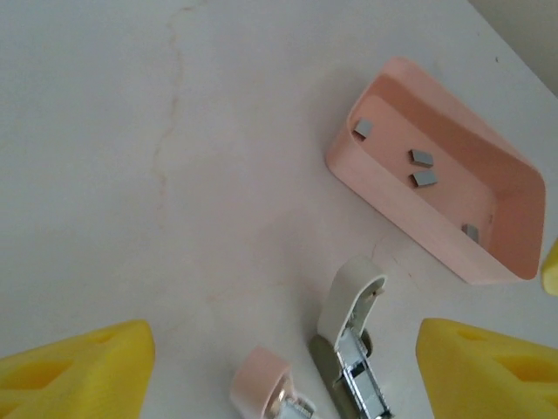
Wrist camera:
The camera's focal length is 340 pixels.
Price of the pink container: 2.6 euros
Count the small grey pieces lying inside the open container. There are four small grey pieces inside the container.
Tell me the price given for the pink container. 2.6 euros
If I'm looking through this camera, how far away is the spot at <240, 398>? 4.9 in.
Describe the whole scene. A pale, marble-like surface with faint brownish veins holds an open pink container with a few small grey pieces in it. Near the bottom are what look like two small staplers, one with a whitish top and one with a pink top. Yellow gripper fingers show at the lower left and right corners.
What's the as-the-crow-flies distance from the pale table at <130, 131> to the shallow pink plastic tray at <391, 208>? 7.4 in.
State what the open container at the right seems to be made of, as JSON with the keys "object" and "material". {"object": "open container", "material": "plastic"}
